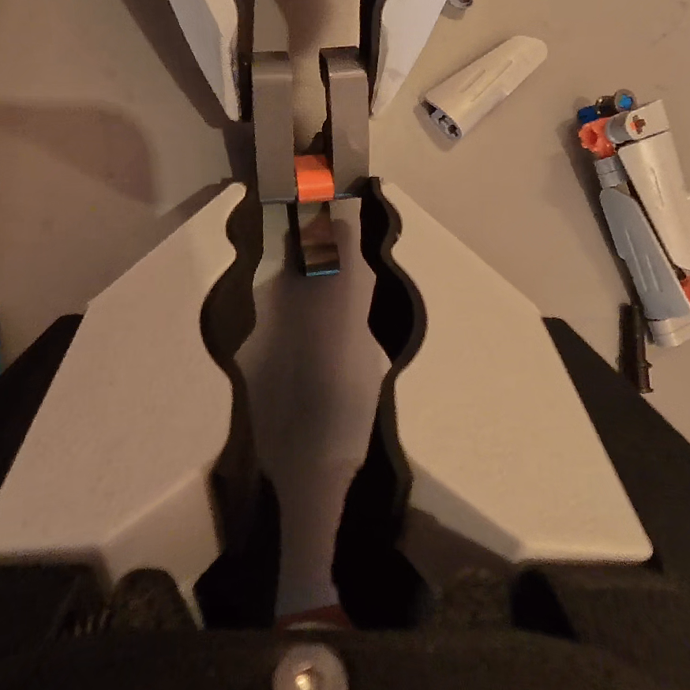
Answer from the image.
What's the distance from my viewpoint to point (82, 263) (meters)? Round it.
About 0.14 meters.
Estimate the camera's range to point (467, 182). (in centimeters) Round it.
It's about 17 centimeters away.
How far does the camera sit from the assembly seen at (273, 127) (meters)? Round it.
Close to 0.13 meters.
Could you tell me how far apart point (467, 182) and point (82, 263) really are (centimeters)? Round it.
Estimated: 10 centimeters.
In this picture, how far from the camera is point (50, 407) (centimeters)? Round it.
It's 8 centimeters away.
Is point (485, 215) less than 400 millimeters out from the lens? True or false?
true
